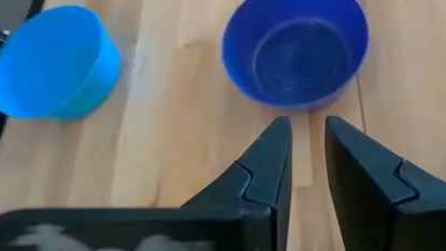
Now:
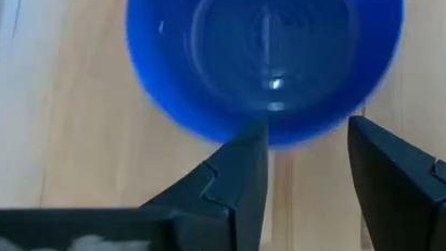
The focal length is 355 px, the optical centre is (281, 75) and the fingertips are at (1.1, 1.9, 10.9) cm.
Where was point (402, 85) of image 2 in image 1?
[379, 77]
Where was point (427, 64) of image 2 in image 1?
[392, 65]
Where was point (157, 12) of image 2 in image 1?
[235, 54]
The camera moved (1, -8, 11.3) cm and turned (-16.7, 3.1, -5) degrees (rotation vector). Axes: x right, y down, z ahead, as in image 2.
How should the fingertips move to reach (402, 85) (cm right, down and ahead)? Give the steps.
In image 1: (379, 77)
Lens distortion: small
With the camera's turn undone = (379, 77) rotated by (16.7, -3.1, 5) degrees = (366, -20)
Parallax in y = -20 - 85 = -105 px
Pixels from centre = -20 - 75 = -95 px
Depth = (focal length * move down - pixels from centre * move ahead) / parallax = (355 * (-8) - (-95) * 11.3) / (-105) = (-2840 - (-1073.5)) / (-105) = -1766.5 / (-105) = 16.8 cm
Right of the camera = (x - centre x) * depth / focal length = (402 - 281) * 16.8 / 355 = 5.7 cm
Down from the camera = (y - centre y) * depth / focal length = (85 - 75) * 16.8 / 355 = 0.5 cm
From the fingertips = (right, down, depth) - fingertips = (5.7, 0.5, 16.8) - (1.1, 1.9, 10.9) = (4.6, -1.4, 5.9) cm
If I closed now, would that point be between the fingertips? no
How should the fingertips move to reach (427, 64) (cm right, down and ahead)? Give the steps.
In image 1: (392, 65)
Lens distortion: small
With the camera's turn undone = (392, 65) rotated by (16.7, -3.1, 5) degrees = (381, -32)
Parallax in y = -32 - 64 = -96 px
Pixels from centre = -32 - 75 = -107 px
Depth = (focal length * move down - pixels from centre * move ahead) / parallax = (355 * (-8) - (-107) * 11.3) / (-96) = (-2840 - (-1209.1)) / (-96) = -1630.9 / (-96) = 17.0 cm
Right of the camera = (x - centre x) * depth / focal length = (427 - 281) * 17.0 / 355 = 7.0 cm
Down from the camera = (y - centre y) * depth / focal length = (64 - 75) * 17.0 / 355 = -0.5 cm
From the fingertips = (right, down, depth) - fingertips = (7.0, -0.5, 17.0) - (1.1, 1.9, 10.9) = (5.9, -2.4, 6.1) cm
If I closed now, would that point be between the fingertips? no
